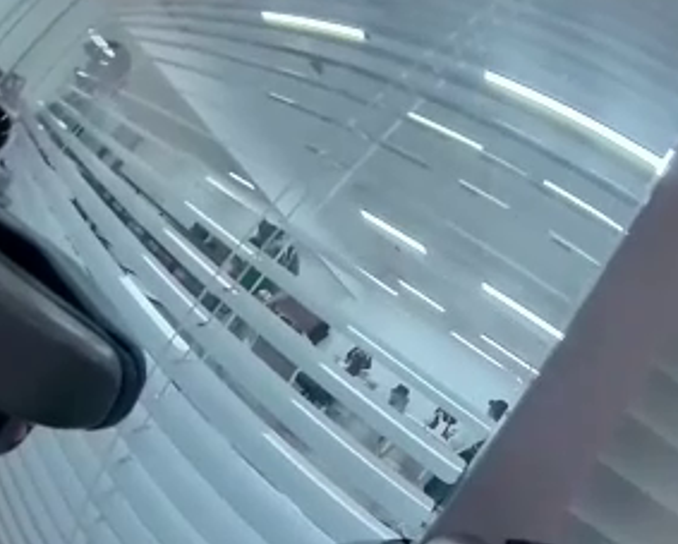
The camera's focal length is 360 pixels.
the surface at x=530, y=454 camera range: 92 millimetres
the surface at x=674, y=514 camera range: 79 millimetres
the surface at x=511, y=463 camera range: 92 millimetres
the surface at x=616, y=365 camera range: 93 millimetres
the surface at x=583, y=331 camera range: 99 millimetres
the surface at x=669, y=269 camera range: 94 millimetres
